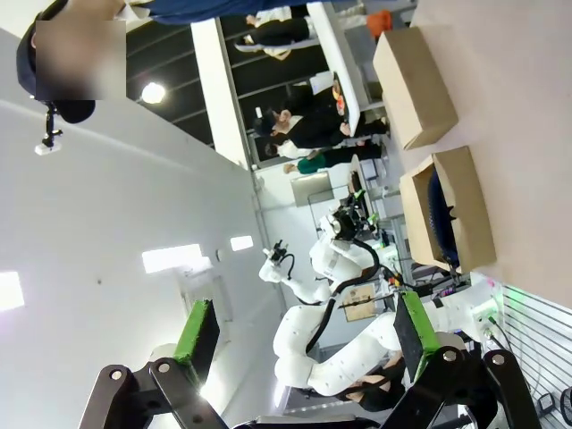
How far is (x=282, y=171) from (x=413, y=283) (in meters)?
3.57

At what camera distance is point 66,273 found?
159.4 cm

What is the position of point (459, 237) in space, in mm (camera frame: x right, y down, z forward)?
(336, 30, 568)

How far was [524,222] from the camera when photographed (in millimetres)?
429

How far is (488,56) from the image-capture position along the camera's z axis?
0.39 meters

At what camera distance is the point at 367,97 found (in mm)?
1687

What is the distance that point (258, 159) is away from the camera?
5.71m

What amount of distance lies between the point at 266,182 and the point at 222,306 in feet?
9.13

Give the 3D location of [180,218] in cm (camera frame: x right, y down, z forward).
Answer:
(-104.0, -3.3, 307.8)

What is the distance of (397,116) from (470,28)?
0.34 metres

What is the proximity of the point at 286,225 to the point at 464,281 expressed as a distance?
11.595 feet

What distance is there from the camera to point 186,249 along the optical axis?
3046 mm

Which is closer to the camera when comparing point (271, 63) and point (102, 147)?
point (102, 147)

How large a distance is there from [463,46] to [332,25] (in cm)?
152.0

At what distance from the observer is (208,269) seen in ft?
11.06

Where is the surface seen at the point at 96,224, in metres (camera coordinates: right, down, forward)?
(-1.282, 0.019, 1.951)

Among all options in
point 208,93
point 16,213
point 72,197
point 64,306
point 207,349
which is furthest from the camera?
point 208,93

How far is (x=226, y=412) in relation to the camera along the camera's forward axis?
2.77 meters

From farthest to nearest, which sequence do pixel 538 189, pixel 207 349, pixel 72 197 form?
1. pixel 72 197
2. pixel 538 189
3. pixel 207 349

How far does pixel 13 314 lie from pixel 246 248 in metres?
3.53

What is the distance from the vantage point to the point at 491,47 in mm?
371

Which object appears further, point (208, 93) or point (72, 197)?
point (208, 93)

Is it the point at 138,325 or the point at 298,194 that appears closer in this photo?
the point at 138,325
